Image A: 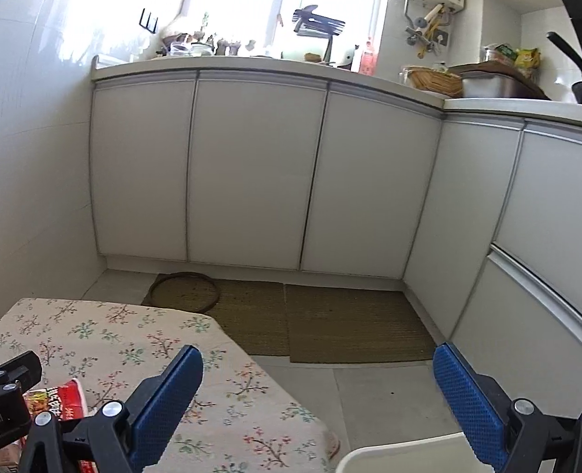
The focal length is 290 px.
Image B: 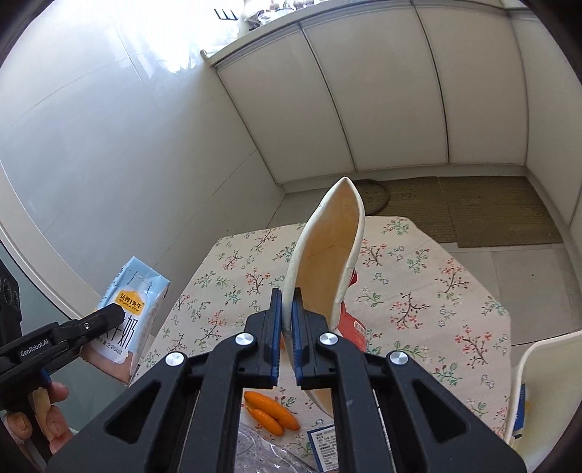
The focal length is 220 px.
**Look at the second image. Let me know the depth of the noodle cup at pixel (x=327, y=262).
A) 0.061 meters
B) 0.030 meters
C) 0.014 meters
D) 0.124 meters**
D)

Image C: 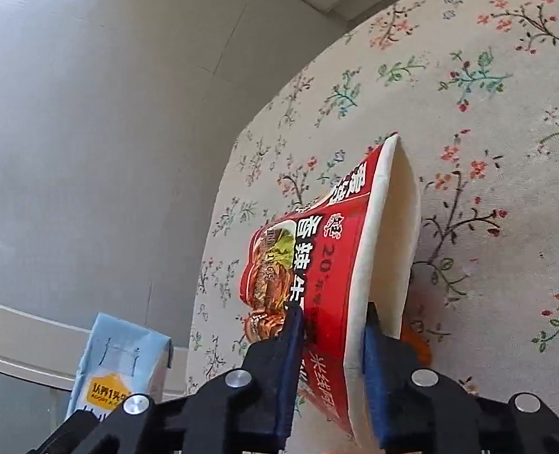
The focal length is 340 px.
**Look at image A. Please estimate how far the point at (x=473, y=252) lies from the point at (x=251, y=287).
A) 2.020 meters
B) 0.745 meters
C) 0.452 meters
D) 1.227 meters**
B)

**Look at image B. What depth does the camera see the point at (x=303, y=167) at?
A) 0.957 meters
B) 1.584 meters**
A)

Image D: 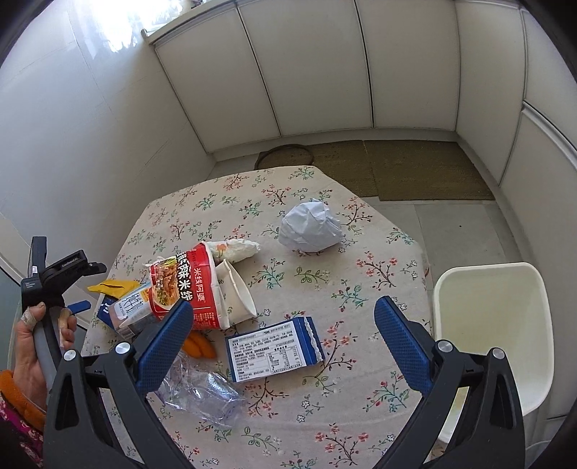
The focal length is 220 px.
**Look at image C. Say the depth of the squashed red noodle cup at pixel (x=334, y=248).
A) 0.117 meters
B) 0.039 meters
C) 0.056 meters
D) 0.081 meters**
A)

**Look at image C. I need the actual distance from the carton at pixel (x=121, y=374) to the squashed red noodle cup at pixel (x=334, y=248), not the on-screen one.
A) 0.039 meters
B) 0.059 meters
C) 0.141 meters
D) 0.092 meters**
C)

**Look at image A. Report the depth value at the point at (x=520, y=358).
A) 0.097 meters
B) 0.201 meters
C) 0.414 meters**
C)

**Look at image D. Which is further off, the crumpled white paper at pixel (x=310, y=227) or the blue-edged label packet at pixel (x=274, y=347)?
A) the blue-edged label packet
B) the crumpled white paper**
B)

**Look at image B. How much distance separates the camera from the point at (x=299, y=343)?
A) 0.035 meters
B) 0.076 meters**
B)

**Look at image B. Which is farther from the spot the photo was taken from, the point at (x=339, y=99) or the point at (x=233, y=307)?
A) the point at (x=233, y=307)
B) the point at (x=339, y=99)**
B)

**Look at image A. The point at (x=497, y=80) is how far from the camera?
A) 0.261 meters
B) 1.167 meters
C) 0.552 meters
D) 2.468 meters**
C)

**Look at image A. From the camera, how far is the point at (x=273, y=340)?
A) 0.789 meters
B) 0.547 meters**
A)

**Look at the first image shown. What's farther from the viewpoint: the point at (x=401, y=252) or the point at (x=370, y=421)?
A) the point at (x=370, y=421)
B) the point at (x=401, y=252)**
B)

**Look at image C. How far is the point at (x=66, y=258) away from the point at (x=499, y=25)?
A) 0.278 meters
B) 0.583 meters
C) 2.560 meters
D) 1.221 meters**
B)

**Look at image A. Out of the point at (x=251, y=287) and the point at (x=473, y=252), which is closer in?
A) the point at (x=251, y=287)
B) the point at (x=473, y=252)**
B)

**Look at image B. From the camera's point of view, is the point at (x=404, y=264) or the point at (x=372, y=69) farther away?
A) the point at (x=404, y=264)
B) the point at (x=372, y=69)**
B)

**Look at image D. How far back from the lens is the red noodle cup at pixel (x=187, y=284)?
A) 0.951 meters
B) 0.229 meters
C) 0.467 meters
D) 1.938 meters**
B)

